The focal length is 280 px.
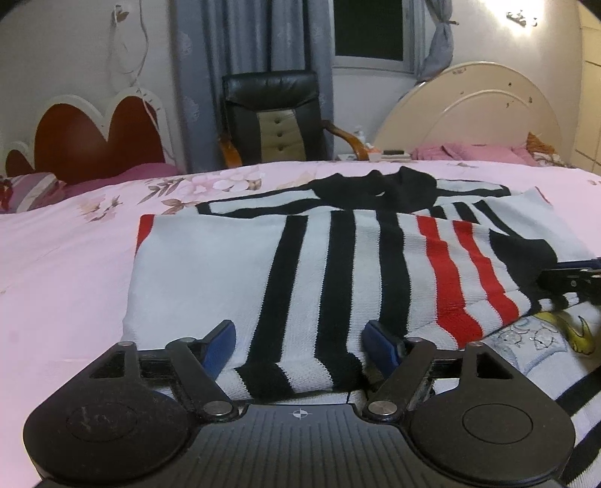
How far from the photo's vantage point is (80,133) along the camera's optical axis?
1100 millimetres

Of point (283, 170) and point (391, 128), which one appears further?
point (391, 128)

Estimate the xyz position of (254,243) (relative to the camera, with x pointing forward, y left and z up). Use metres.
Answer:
(0.192, 0.033, 0.012)

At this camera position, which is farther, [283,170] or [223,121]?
[223,121]

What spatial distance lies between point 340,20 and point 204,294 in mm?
1656

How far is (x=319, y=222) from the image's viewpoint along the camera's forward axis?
20.4cm

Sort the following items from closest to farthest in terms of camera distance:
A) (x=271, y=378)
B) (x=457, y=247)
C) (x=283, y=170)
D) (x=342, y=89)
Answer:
(x=271, y=378) < (x=457, y=247) < (x=283, y=170) < (x=342, y=89)

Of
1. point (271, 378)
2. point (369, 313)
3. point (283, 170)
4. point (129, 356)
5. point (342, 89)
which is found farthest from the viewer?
point (342, 89)

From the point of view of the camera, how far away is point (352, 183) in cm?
29.5

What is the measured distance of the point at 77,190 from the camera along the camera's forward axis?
1.136 metres

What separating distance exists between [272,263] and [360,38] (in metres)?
1.647

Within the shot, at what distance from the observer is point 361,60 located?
4.176ft

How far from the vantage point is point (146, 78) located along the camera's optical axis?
1.084 m

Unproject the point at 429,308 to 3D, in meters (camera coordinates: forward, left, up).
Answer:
(0.147, -0.071, -0.027)

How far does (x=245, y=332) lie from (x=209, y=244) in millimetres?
77

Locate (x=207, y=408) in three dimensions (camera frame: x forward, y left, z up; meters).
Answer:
(0.060, 0.024, -0.037)

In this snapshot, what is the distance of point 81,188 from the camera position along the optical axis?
3.779 ft

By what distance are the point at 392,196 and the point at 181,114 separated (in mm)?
1392

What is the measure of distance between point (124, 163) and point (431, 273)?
5.389 feet

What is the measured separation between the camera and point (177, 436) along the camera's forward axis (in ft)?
0.160

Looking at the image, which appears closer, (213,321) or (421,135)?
(213,321)

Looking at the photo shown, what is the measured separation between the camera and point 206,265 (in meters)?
0.180

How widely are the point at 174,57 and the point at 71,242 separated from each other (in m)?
1.391
